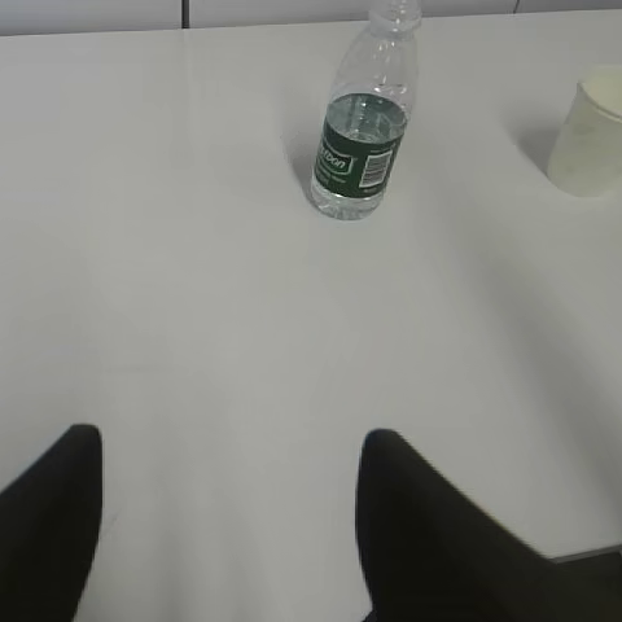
What offset, measured in the gripper's frame, separates the fingertips from the bottle at x=367, y=123? No need to be exact. Say it as you would aloud. Right nine centimetres, up two centimetres and forward thirty-five centimetres
